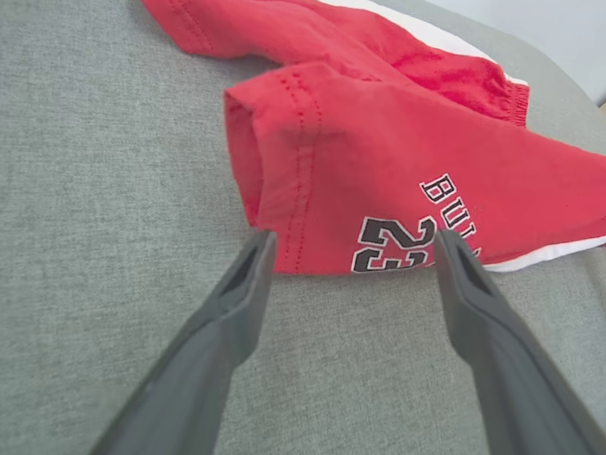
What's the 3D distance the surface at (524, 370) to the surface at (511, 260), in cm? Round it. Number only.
18

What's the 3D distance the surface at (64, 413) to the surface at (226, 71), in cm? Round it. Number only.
17

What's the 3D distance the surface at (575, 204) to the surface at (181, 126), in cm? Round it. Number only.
21

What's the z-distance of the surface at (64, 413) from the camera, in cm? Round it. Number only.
13

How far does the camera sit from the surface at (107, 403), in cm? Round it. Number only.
13

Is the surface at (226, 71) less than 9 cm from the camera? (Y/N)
N.

